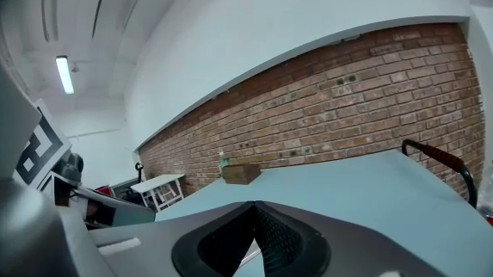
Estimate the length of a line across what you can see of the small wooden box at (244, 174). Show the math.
Physical size ≈ 23.7 cm
Edges: (222, 174), (259, 174)
Size in the image = 259 − 222 = 37 px
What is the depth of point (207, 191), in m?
0.769
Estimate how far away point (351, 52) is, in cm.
54.4
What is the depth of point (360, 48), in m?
0.511
